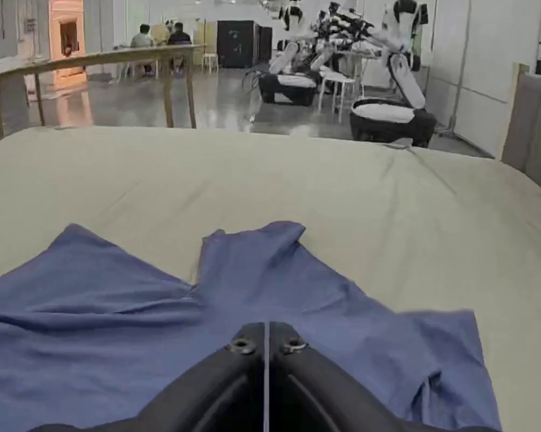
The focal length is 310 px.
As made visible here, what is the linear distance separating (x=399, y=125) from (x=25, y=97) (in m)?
3.314

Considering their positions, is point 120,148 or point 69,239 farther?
point 120,148

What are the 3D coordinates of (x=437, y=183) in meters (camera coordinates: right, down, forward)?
(0.428, -0.079, 0.709)

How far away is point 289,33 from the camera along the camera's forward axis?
321.2 cm

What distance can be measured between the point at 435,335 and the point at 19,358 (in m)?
0.474

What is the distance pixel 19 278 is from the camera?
0.339 m

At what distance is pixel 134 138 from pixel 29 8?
7.990 metres

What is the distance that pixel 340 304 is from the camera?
1.158 feet

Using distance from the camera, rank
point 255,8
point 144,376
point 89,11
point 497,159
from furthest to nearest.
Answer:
point 255,8 > point 89,11 > point 497,159 > point 144,376

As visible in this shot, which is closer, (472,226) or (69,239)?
(69,239)

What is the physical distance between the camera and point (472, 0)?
2131 millimetres

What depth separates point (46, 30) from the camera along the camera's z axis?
5208 millimetres

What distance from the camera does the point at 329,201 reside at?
601 millimetres

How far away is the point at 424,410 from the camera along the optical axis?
0.757 feet

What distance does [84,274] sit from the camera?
368mm

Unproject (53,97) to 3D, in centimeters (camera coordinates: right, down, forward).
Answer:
(-422.0, -223.6, 466.1)

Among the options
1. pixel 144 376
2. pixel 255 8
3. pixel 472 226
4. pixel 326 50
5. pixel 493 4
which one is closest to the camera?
pixel 144 376

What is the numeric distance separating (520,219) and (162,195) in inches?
31.51

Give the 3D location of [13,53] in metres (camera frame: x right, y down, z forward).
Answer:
(-5.978, -3.665, 4.699)

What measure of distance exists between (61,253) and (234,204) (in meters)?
0.319

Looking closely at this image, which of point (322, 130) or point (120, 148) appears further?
point (322, 130)

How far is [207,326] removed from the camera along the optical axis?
0.322 meters

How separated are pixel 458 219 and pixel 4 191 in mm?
1049
